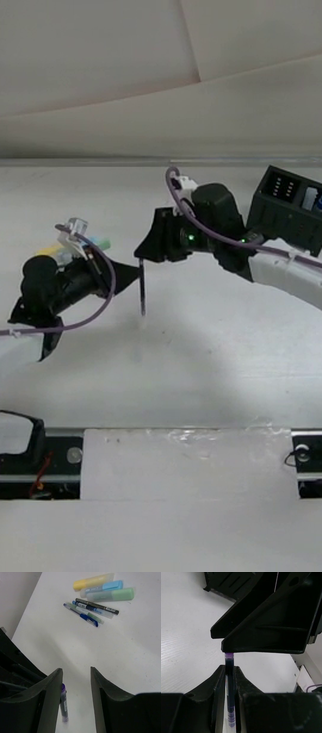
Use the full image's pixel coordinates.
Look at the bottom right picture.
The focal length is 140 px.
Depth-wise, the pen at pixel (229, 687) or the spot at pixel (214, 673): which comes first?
the spot at pixel (214, 673)
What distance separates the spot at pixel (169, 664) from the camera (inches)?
~10.3 inches
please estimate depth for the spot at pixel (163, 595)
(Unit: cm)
~31.2 centimetres
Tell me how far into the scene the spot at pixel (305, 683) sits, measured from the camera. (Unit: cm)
~72.6 centimetres
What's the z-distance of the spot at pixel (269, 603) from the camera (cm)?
~11.8 centimetres
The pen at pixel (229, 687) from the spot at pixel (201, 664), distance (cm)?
~18.8 centimetres
